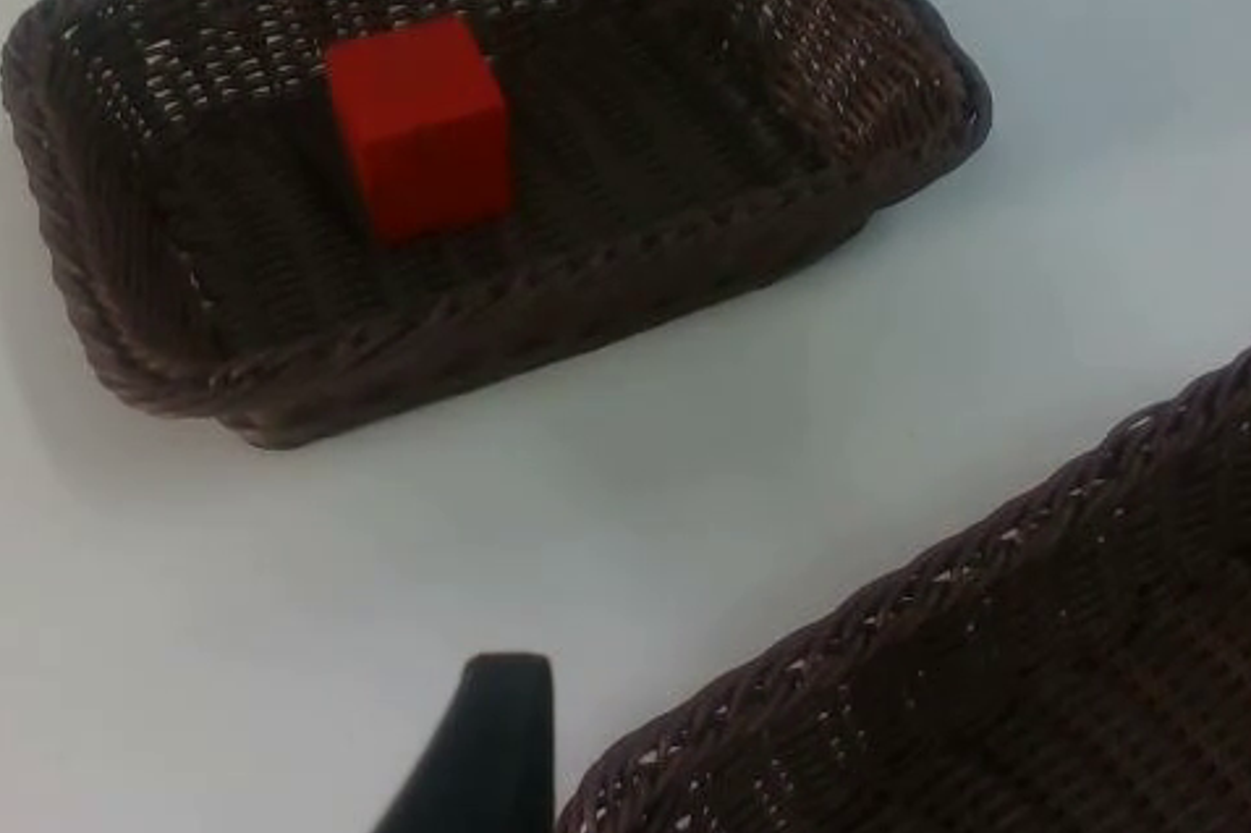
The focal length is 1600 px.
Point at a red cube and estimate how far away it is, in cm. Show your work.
Location: (417, 129)
Edges: (399, 30), (450, 225)
Size in the image = √((450 − 399)² + (225 − 30)²) = 202 px
Real size ≈ 6.7 cm
Distance = focal length × real size ÷ size in the image = 1600 × 6.7 ÷ 202 = 53.1 cm
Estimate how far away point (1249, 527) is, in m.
0.470
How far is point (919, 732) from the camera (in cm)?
43.2
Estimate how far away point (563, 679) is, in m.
0.463
